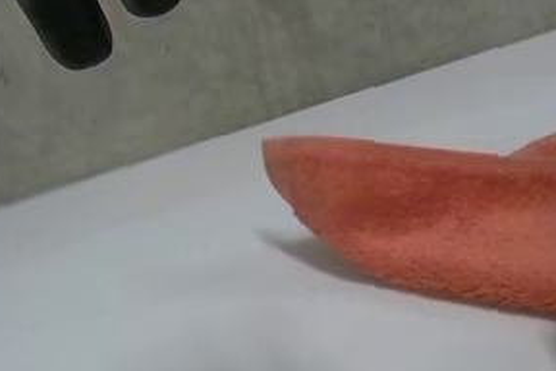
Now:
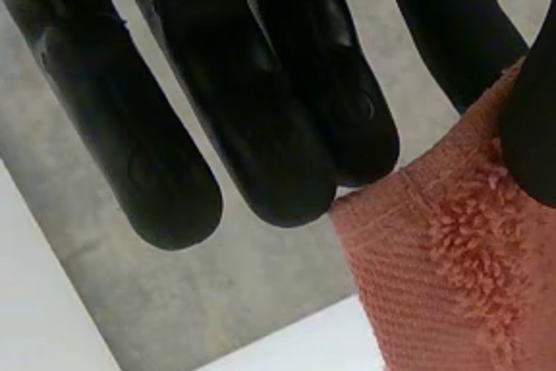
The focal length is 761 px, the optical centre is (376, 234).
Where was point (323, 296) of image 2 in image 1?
out of view
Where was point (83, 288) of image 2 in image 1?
out of view
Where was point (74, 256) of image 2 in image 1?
out of view
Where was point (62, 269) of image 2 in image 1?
out of view
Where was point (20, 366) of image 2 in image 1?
out of view
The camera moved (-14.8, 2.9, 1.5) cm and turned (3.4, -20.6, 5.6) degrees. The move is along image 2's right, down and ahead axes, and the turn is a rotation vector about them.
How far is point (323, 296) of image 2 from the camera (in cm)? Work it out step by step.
Same point in image 1: out of view, so can't triangulate
Depth by eye ≈ 66.9 cm
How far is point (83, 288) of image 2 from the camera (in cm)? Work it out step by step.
Same point in image 1: out of view, so can't triangulate
Depth by eye ≈ 64.3 cm
